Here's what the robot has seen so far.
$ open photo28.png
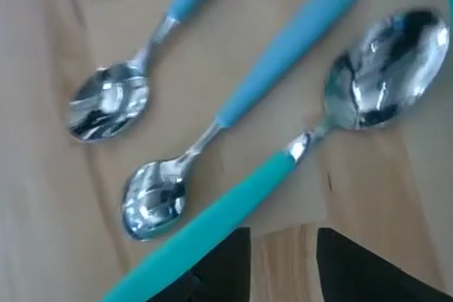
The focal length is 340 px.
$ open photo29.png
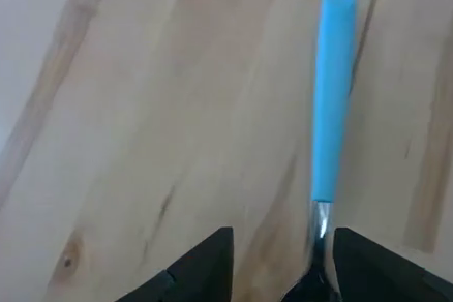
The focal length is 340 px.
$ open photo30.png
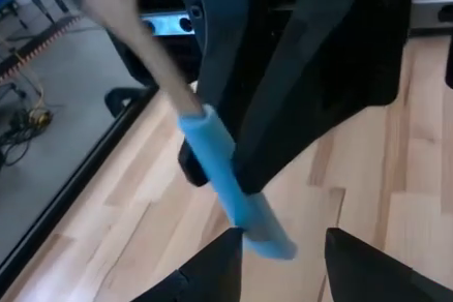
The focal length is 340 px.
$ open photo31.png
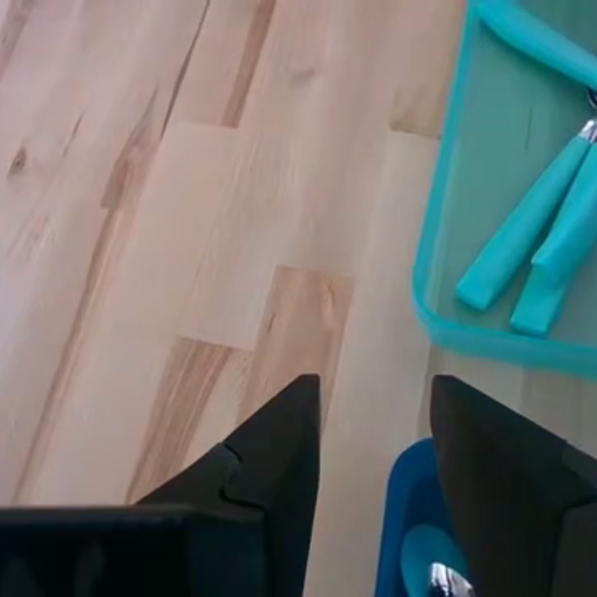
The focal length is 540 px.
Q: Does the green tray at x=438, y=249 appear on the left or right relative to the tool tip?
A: right
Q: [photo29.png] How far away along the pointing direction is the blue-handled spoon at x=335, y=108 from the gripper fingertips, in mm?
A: 35
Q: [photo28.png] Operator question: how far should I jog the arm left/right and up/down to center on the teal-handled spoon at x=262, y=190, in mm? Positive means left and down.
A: [7, -3]
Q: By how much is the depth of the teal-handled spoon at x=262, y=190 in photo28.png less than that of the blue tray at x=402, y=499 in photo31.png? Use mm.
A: 101
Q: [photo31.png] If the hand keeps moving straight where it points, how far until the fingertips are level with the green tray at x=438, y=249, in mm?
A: 180
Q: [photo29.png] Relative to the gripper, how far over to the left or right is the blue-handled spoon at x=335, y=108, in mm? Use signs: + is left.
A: -21
